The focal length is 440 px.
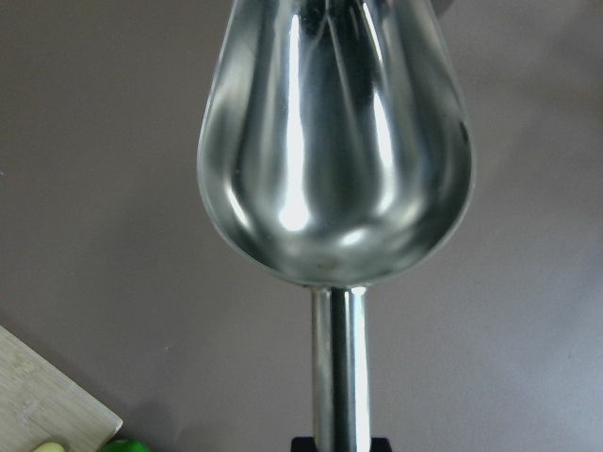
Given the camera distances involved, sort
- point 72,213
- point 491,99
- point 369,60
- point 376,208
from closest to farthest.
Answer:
point 376,208, point 369,60, point 72,213, point 491,99

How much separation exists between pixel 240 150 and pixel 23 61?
0.305 metres

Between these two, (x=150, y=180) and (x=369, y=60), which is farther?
(x=150, y=180)

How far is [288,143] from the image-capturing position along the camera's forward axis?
0.145m

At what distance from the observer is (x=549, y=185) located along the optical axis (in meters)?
0.395

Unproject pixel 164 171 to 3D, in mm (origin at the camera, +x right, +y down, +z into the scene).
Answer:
(-113, -43, 356)

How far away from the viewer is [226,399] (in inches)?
14.12

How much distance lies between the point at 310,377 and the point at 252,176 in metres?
0.270

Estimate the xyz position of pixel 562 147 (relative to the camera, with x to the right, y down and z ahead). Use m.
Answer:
(0.238, -0.071, 0.398)

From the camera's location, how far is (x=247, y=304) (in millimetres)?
362

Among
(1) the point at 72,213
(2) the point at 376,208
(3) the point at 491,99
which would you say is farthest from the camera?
(3) the point at 491,99

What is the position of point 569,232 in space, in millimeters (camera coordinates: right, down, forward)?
(243, 7, 396)

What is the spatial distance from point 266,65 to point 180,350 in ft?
0.884

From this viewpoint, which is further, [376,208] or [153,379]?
[153,379]

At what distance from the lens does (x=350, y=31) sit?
17.1cm

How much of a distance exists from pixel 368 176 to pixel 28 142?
0.316 metres

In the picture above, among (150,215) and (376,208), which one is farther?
(150,215)

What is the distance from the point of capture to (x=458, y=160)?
0.166m

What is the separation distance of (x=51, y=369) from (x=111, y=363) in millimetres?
43

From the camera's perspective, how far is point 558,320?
0.394m

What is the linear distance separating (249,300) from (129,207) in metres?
0.123

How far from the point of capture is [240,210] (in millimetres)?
137

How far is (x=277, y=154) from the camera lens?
0.143 meters
